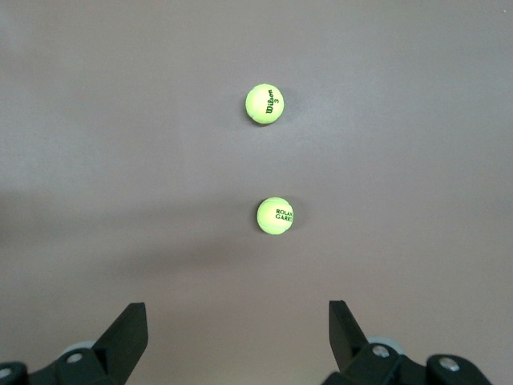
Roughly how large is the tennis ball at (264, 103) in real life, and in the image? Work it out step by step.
Physical size ~ 6.6 cm
Edge pixels: (251, 117), (278, 90)
Size in pixels = sqrt((278 - 251)**2 + (117 - 90)**2) = 38 px
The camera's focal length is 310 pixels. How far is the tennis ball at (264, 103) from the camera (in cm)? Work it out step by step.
Depth = focal length * physical size / size in pixels = 310 * 6.6 / 38 = 53.8 cm
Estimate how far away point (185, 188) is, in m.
0.604
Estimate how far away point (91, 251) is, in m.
0.617
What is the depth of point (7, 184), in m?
0.595
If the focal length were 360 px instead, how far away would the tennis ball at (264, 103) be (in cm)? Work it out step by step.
Depth = focal length * physical size / size in pixels = 360 * 6.6 / 38 = 62.5 cm
